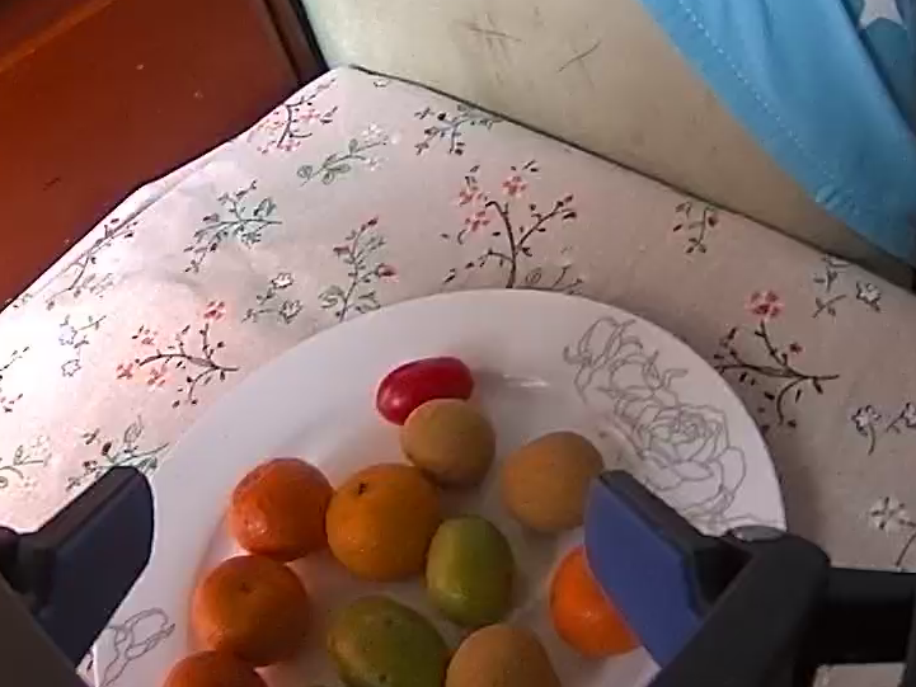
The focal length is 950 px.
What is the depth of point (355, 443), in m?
0.30
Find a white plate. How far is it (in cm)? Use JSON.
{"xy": [552, 358], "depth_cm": 29.5}
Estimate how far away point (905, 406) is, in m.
0.24
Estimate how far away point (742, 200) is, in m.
0.31
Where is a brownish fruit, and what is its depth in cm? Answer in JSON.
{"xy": [544, 478], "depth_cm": 24.3}
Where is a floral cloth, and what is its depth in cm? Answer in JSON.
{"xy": [911, 427], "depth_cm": 23.6}
